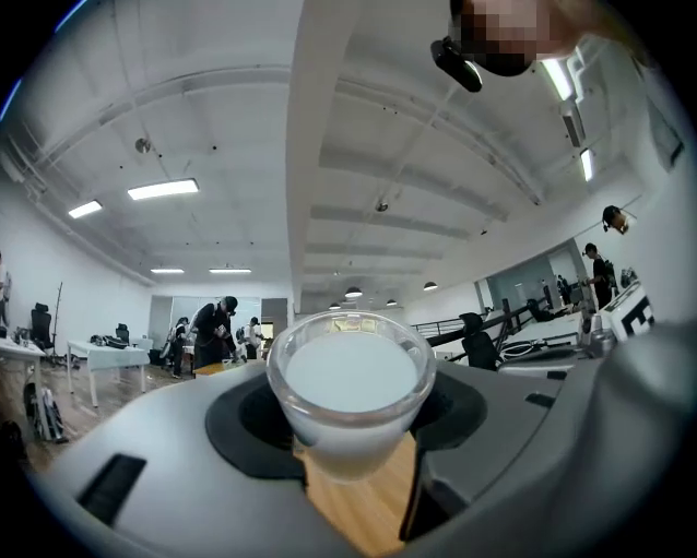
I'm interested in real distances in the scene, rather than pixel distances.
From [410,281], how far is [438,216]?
468.1 cm

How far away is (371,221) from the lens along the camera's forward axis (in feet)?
13.88

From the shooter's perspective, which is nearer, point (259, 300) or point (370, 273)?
point (259, 300)

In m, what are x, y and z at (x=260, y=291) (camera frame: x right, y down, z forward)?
(-3.142, 0.435, 5.490)

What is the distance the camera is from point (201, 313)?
173.0 centimetres

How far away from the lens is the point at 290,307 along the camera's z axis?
5858mm

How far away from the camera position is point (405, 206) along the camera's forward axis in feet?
12.72

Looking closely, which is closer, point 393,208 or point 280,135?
point 280,135

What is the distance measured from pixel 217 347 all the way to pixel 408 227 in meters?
5.05

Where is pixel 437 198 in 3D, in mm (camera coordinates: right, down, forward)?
(2201, -2000, 3552)

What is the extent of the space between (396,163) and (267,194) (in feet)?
8.49

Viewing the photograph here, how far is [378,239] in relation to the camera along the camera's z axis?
525.1cm

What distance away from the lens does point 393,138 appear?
6.787 feet

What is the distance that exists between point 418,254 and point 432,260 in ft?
3.96

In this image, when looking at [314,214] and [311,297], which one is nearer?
[314,214]

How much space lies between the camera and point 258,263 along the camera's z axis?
5650 mm

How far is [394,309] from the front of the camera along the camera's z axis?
30.090ft

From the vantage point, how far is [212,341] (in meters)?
1.79

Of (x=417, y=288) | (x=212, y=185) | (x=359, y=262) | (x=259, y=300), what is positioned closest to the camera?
(x=212, y=185)

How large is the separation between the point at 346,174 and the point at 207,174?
2614 millimetres

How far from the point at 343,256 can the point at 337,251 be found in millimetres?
457

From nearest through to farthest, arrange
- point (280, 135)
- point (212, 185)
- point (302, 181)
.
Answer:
point (302, 181)
point (280, 135)
point (212, 185)

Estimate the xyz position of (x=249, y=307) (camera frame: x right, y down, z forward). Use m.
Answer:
(-3.469, 1.005, 5.259)
